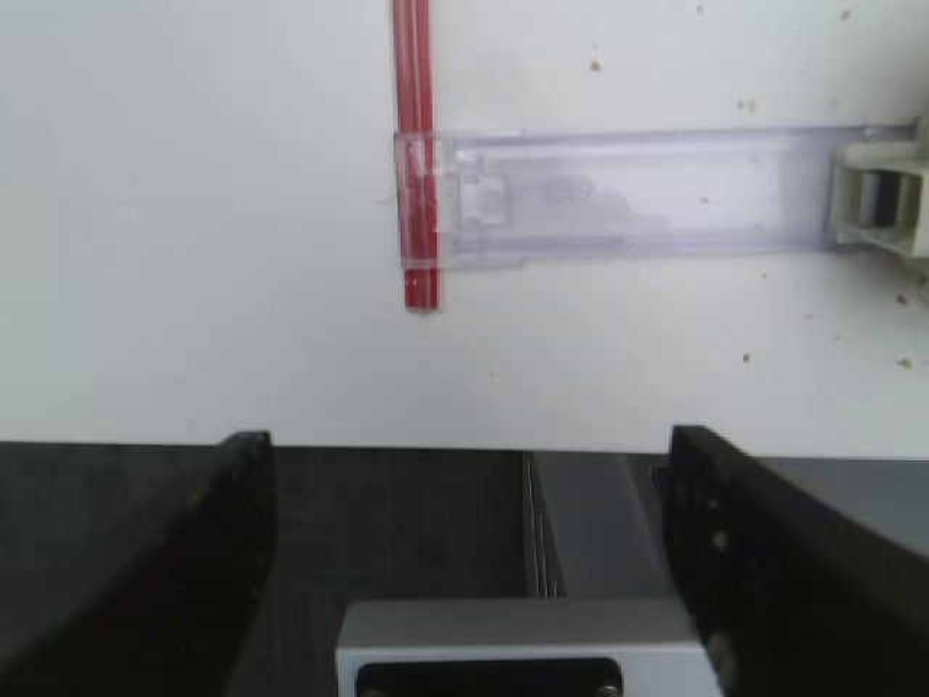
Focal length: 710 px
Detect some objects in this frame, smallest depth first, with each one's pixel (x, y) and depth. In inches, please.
beige plastic part: [880, 195]; 7.0 in
clear plastic holder: [463, 199]; 8.3 in
red stick: [415, 253]; 8.5 in

